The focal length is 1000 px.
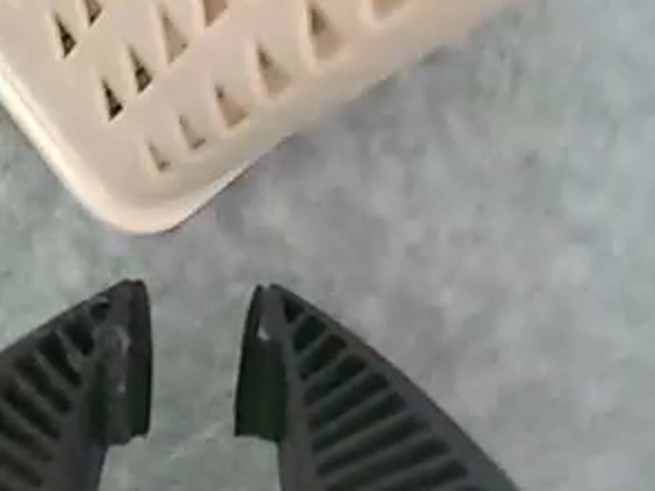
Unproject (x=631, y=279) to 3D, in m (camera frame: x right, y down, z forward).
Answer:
(0.089, 0.010, 0.307)

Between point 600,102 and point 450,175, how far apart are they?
0.071 m

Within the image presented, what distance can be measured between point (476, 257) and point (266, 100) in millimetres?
127

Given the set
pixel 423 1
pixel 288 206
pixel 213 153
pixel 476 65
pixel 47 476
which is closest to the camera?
pixel 47 476

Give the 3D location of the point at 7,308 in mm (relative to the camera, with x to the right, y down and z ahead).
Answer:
(-67, 13, 206)

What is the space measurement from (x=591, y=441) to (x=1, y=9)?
0.622ft

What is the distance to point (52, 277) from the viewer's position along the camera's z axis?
21.2 centimetres

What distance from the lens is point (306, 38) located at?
148 mm

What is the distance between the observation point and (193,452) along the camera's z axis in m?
0.220

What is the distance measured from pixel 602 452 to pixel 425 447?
0.632ft

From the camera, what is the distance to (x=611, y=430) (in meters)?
0.287

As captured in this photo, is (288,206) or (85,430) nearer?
(85,430)

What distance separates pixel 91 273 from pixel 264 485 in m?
0.061

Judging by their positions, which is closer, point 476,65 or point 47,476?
point 47,476

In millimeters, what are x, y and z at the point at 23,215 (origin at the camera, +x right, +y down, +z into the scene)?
(-66, -6, 212)

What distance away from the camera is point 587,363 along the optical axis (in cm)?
28.9

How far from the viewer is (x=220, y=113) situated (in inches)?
6.91

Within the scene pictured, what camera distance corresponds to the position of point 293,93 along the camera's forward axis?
0.523 ft

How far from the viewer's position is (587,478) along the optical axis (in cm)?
27.8

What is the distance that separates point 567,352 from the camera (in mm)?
286

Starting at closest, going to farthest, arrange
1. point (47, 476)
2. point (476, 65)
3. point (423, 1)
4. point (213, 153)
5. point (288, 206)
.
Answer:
point (47, 476)
point (423, 1)
point (213, 153)
point (288, 206)
point (476, 65)

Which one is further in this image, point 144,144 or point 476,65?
point 476,65

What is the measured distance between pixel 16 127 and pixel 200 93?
6.3 centimetres
